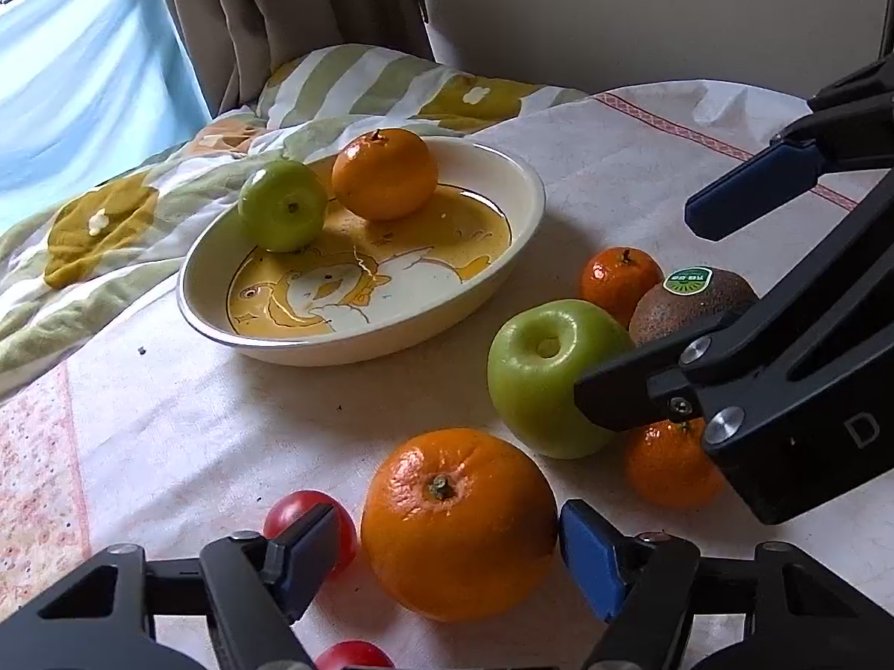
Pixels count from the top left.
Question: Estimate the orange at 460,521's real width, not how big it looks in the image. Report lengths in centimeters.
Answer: It's about 4.9 centimetres across.

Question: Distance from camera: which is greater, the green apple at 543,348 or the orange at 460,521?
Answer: The green apple, by depth.

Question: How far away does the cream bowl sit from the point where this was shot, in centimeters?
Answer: Depth: 32.4 centimetres.

